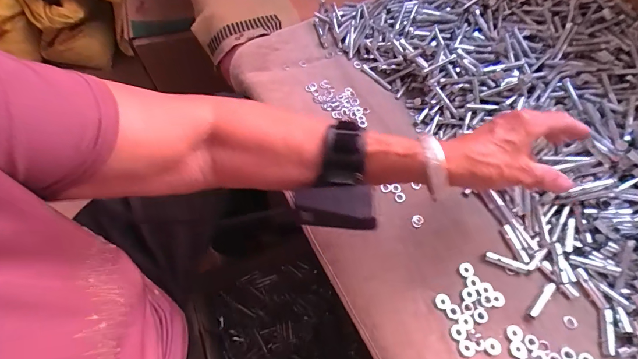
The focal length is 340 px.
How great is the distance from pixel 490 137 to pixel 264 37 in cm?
37.8

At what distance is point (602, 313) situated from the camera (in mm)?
353

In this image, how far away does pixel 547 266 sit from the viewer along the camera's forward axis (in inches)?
14.64

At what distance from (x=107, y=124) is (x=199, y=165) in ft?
0.251

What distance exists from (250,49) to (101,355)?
1.394ft

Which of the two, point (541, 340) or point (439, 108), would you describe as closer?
point (541, 340)

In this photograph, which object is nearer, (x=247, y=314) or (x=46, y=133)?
(x=46, y=133)

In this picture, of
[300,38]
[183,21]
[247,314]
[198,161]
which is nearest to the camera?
[198,161]

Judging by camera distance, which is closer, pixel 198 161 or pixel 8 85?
pixel 8 85

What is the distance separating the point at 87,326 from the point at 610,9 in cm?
66.4

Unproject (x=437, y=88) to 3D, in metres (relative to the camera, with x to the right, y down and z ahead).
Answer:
(0.159, -0.122, 0.458)

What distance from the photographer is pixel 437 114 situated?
46.3 centimetres

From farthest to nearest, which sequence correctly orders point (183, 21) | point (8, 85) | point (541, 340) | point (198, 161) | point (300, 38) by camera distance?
point (183, 21), point (300, 38), point (541, 340), point (198, 161), point (8, 85)

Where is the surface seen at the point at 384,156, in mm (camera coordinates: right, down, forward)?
(55, -19, 288)

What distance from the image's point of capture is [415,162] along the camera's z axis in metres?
0.285

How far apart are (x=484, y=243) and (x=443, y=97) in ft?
0.648

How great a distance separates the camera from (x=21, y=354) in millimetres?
195

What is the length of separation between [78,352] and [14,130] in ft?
0.493

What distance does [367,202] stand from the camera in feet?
0.895

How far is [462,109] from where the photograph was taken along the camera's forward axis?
444mm

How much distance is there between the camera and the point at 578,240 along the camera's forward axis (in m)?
0.383

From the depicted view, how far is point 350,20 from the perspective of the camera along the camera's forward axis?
0.536m

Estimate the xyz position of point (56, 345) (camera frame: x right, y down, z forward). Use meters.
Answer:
(-0.167, 0.106, 0.216)
